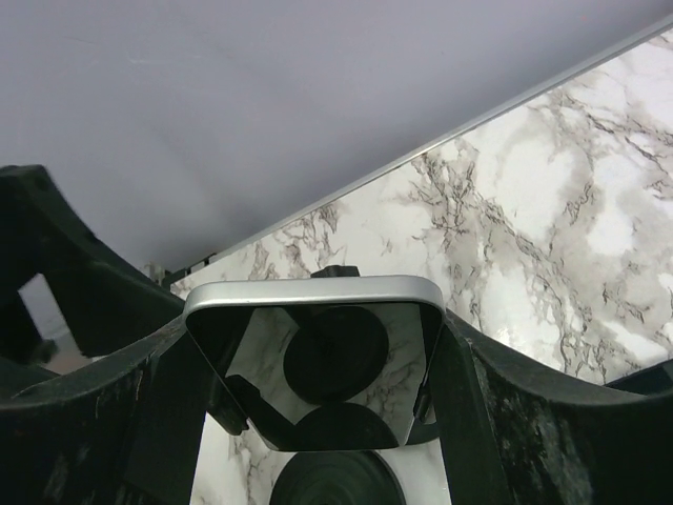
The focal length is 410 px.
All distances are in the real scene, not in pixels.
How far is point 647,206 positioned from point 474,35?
0.715 feet

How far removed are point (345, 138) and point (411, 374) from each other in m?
0.36

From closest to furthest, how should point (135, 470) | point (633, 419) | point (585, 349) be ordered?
point (633, 419) → point (135, 470) → point (585, 349)

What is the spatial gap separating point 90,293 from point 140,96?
23.6 centimetres

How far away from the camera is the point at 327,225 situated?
0.45m

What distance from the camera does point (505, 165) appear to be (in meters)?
0.39

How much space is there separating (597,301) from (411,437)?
6.71 inches

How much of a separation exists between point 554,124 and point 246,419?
37.5cm

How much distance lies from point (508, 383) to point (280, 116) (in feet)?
1.26

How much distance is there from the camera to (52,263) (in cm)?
19.2

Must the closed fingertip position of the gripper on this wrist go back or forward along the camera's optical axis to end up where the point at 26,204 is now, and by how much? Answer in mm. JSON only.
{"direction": "forward", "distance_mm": 30}

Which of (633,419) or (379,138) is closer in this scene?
(633,419)

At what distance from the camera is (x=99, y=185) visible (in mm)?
431

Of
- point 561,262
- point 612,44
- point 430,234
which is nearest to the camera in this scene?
point 561,262

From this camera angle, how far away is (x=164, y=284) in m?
0.55

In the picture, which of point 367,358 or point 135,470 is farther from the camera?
point 367,358

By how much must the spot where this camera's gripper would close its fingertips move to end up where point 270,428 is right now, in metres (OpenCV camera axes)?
(-0.022, 0.053, 0.023)

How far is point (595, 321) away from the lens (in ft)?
0.98

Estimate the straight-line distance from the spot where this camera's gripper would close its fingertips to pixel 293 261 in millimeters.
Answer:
302

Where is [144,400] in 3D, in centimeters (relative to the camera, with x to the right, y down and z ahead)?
(-4.1, 3.1, 8.7)

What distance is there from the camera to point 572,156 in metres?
0.36

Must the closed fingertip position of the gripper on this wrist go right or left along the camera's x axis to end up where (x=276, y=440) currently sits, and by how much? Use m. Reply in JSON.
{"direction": "left", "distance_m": 0.022}

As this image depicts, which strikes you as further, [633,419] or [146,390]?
[146,390]

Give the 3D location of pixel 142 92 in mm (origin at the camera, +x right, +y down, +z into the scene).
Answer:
(-174, -144, 362)

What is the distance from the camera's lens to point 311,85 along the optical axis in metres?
0.39

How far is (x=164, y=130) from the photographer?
1.302 feet

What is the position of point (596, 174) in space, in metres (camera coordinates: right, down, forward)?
(0.217, -0.068, 0.345)
